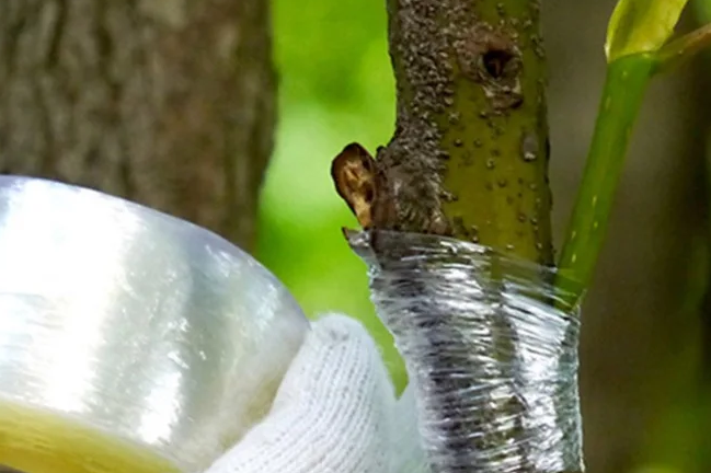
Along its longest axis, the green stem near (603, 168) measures 0.042 m.
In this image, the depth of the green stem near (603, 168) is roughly 0.372 m.
